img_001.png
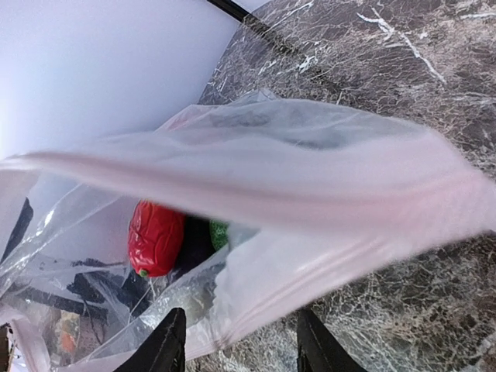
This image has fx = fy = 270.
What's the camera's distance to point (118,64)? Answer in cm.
Looks like 58.3 cm.
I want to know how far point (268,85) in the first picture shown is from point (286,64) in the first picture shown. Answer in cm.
Approximately 4.2 cm.
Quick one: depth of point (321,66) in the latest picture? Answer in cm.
That's 27.7 cm.
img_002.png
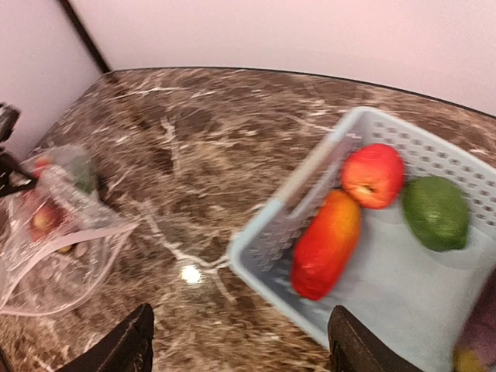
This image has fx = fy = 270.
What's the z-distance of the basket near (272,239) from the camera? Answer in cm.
22.5 cm from the camera.
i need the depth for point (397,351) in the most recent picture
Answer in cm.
It's about 18.1 cm away.
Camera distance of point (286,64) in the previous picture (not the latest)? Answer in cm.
It's about 34.7 cm away.
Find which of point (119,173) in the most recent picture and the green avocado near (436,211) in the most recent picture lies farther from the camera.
Point (119,173) in the most recent picture is further away.
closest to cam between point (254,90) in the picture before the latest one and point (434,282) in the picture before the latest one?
Point (434,282) in the picture before the latest one.
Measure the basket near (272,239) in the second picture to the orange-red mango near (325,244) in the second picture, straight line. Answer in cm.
It's about 4.7 cm.
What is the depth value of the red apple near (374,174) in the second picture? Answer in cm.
Looks like 22.7 cm.
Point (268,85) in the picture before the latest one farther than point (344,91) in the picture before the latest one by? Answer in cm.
13.4 cm, approximately.
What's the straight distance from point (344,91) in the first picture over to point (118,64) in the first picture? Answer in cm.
The distance is about 58.5 cm.
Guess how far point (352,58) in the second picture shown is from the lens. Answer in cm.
Approximately 40.2 cm.
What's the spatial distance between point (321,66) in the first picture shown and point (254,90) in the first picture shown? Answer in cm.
Somewhere around 14.3 cm.
